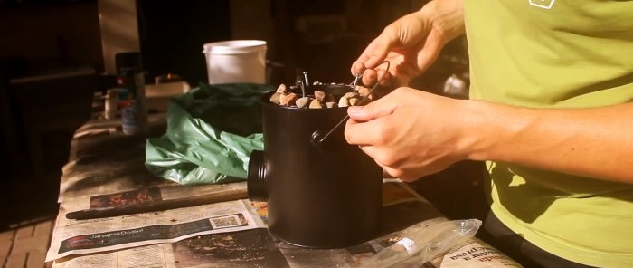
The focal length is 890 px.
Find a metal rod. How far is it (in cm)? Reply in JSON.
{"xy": [359, 103], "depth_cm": 114.7}
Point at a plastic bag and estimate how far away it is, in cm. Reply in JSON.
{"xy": [209, 135], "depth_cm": 151.4}
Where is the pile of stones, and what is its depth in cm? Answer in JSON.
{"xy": [321, 99], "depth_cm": 116.6}
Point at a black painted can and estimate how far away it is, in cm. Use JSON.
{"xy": [314, 177], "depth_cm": 114.9}
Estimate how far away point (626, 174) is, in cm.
100.8
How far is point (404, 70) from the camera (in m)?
1.394
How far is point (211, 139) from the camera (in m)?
1.501
